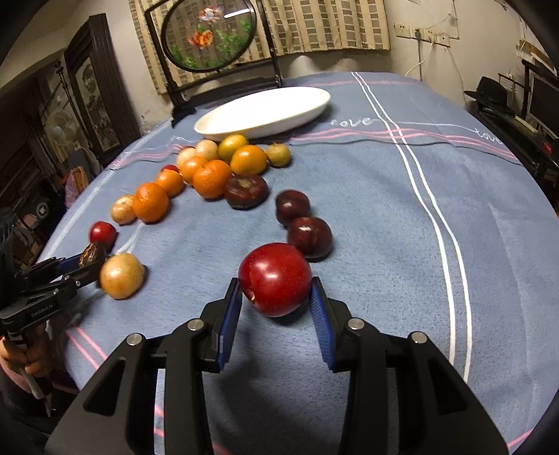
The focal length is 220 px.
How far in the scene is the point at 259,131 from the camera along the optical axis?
0.280m

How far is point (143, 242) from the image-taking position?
0.669ft

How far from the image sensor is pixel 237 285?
108 mm

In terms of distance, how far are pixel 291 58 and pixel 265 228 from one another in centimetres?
120.5

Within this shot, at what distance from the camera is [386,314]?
0.352 feet

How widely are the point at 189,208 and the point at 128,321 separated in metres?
0.141

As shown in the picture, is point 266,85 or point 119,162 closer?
point 119,162

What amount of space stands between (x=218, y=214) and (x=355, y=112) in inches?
11.13

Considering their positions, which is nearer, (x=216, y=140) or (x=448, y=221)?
(x=448, y=221)

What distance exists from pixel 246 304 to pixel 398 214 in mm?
135

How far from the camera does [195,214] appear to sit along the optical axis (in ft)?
0.717

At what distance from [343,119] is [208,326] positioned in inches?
13.38

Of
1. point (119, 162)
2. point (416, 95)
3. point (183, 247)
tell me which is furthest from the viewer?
point (119, 162)

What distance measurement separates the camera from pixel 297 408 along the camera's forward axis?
0.081 meters

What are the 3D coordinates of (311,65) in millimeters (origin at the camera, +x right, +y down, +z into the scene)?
(182, -897, 941)

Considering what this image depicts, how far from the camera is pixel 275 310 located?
10.1cm

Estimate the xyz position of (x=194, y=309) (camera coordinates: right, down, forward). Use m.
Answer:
(-0.058, 0.056, 0.132)

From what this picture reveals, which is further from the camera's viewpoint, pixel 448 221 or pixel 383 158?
pixel 383 158

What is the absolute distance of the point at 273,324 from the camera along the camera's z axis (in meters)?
0.122

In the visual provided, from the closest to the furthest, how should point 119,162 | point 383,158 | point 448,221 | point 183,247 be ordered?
point 448,221
point 183,247
point 383,158
point 119,162

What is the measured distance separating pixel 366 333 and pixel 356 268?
0.234 feet

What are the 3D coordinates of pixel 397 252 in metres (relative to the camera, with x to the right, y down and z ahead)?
(0.082, 0.017, 0.133)

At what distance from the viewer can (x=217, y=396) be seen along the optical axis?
8.9 centimetres
